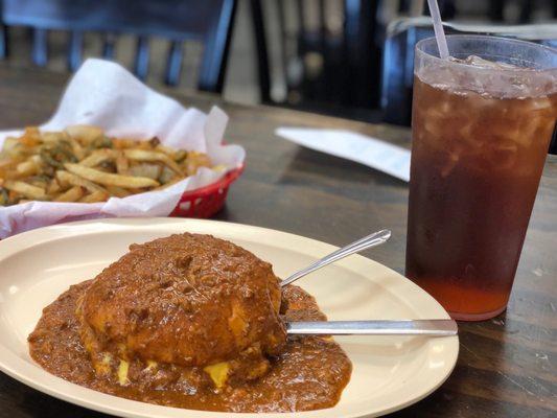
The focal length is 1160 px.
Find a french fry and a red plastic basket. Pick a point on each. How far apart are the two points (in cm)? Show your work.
French fry: at (111, 178), depth ~ 80.5 cm
Red plastic basket: at (206, 198), depth ~ 80.7 cm
Difference across the image ~ 6.8 cm
Depth difference = 80.7 - 80.5 = 0.2 cm
Straight-line distance = sqrt(difference across the image**2 + depth difference**2) = sqrt(6.8**2 + 0.2**2) = 6.8 cm
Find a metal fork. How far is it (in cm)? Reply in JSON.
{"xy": [342, 254], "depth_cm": 71.1}
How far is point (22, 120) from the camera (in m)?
0.993
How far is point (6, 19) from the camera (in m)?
1.204
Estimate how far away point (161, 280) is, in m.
0.641
